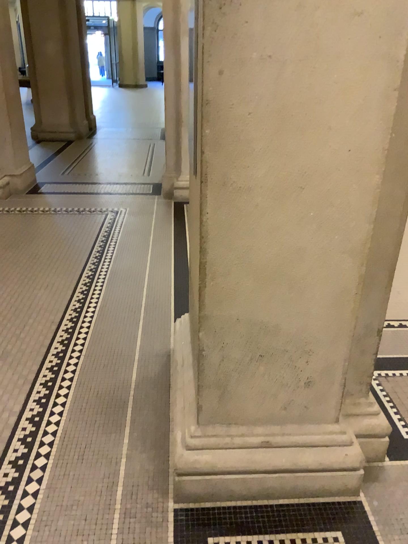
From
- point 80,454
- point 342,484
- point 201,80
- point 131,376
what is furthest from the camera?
point 131,376

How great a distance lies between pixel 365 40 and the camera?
118cm

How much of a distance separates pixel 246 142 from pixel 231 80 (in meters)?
0.17

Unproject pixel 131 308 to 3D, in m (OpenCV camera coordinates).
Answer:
(-0.48, 0.28, 3.02)

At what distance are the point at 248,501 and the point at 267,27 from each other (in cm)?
161

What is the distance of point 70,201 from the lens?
16.1ft

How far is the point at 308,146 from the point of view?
128 cm

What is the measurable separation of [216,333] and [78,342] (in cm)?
138

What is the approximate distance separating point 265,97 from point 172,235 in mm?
3003

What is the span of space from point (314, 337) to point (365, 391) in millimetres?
495

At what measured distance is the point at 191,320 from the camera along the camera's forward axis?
153cm

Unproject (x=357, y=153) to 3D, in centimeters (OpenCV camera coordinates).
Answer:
(44, -33, 130)

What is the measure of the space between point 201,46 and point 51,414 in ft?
5.68

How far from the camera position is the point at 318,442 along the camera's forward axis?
1.71 metres

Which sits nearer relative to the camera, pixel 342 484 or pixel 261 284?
pixel 261 284

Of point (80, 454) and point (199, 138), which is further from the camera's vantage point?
point (80, 454)

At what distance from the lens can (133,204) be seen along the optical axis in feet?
15.8

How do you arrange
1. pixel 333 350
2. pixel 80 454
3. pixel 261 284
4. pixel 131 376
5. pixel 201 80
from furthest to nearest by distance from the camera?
1. pixel 131 376
2. pixel 80 454
3. pixel 333 350
4. pixel 261 284
5. pixel 201 80

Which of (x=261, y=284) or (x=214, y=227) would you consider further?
(x=261, y=284)

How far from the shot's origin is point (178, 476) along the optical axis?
1697mm

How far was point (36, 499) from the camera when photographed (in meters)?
1.71

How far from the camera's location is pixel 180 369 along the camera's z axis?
81.0 inches

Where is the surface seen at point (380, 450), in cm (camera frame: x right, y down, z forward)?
(74, 77, 190)
